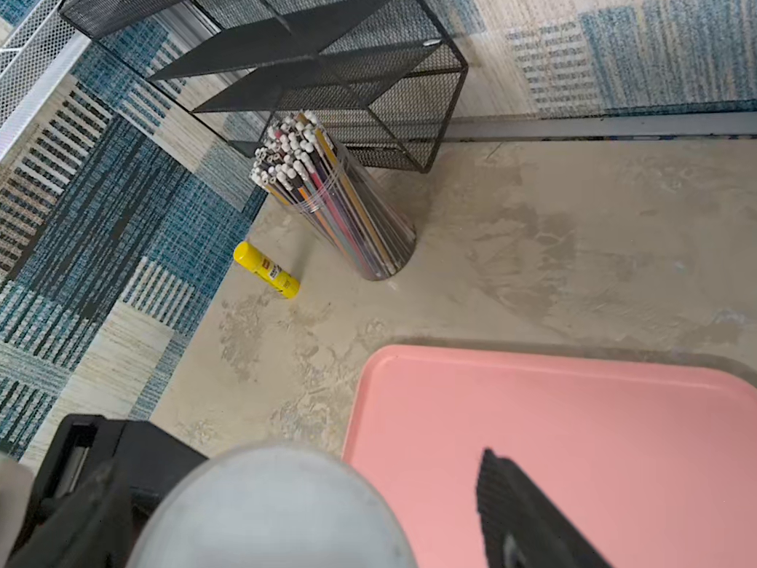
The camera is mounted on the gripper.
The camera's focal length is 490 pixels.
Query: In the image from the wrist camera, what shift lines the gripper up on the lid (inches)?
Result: left 0.3 inches; down 0.3 inches
